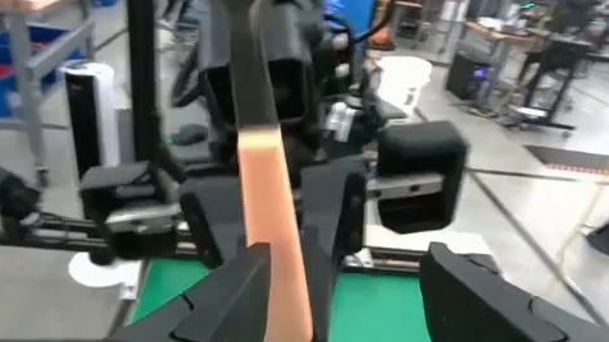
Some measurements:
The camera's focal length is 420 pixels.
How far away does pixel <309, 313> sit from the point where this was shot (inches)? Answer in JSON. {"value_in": 5.5}
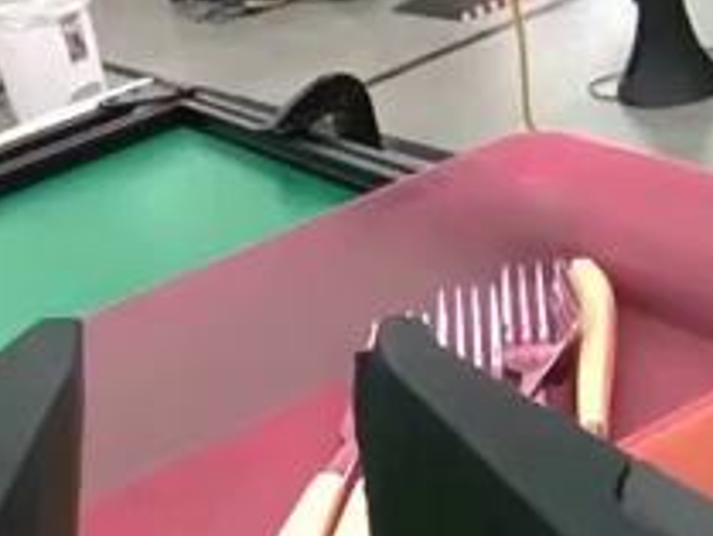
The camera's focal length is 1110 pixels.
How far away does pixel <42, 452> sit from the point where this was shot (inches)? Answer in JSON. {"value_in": 3.2}
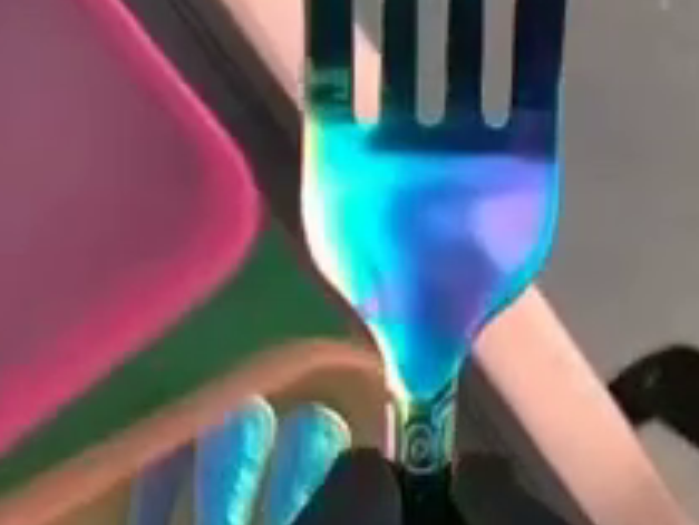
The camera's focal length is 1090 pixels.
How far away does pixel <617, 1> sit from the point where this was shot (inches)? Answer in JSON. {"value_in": 45.1}
